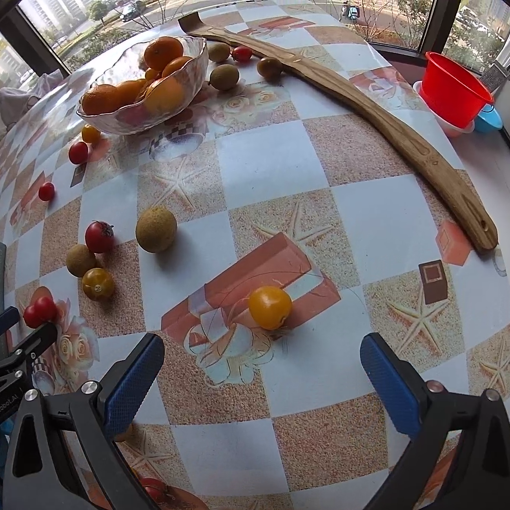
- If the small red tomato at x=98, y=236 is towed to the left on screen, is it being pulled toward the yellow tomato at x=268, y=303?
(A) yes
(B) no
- B
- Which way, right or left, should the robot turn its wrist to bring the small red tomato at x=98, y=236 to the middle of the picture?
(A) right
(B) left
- B
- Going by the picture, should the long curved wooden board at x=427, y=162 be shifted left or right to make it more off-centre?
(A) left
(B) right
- B
